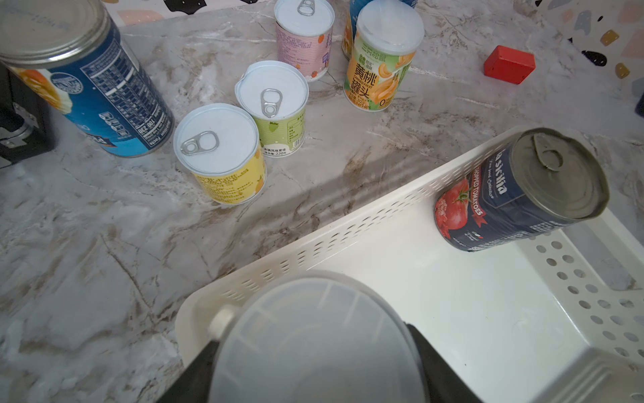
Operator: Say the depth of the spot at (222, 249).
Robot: 23.4 cm
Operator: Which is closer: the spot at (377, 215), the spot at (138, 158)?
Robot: the spot at (377, 215)
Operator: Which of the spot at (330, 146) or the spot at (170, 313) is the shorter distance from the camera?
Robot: the spot at (170, 313)
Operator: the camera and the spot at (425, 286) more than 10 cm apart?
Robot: yes
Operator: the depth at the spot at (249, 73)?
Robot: 23.7 cm
